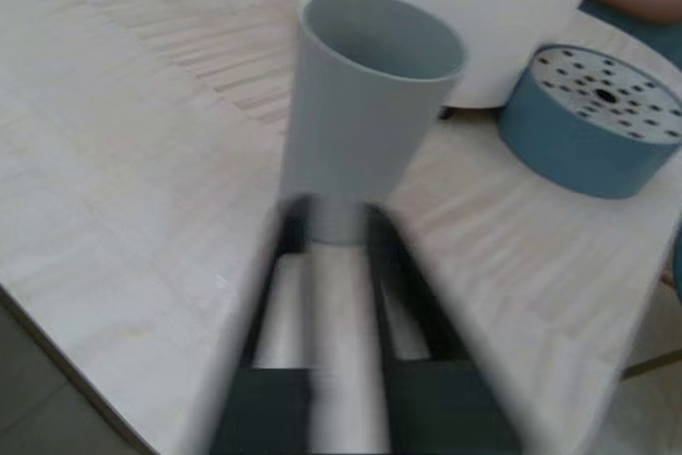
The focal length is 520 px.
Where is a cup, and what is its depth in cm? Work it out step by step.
Location: (380, 54)
Edge pixels: (291, 110), (430, 127)
Apparent size = √((430 - 291)² + (127 - 110)²) = 140 px
Real size ≈ 6.9 cm
Distance from the camera = focal length · real size / apparent size = 520 · 6.9 / 140 = 25.6 cm
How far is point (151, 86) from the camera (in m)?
0.38
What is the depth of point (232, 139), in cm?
35.6
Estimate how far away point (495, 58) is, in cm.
37.9
